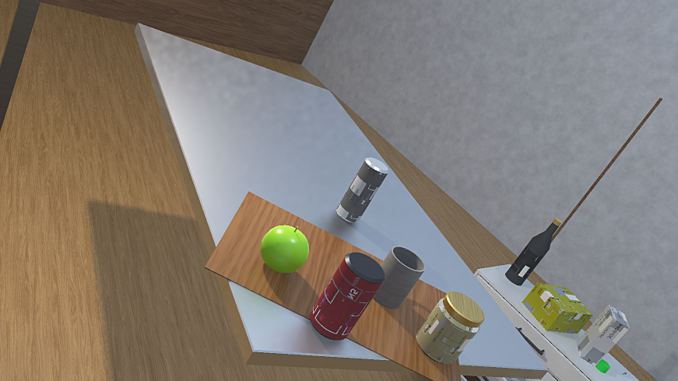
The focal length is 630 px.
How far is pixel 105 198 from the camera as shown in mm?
2412

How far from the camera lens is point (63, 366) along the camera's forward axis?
5.545 ft

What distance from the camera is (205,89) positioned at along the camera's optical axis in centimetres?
151.8

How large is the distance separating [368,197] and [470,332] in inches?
14.90

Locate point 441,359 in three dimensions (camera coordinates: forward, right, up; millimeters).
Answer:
(1005, 164, -270)

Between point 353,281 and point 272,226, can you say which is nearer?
point 353,281

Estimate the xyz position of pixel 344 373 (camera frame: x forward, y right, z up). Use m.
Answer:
(2.233, 0.019, -0.650)

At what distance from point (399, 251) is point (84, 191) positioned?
1670 mm

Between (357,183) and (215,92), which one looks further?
(215,92)

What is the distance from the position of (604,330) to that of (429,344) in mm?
1399

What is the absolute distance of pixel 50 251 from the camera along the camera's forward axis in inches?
79.88

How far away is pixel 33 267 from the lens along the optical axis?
1934 mm

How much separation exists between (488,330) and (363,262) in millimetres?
409

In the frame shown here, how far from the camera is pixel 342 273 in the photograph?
0.894 meters

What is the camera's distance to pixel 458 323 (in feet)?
3.219

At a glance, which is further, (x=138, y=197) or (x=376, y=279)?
(x=138, y=197)

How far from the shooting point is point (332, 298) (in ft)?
2.966

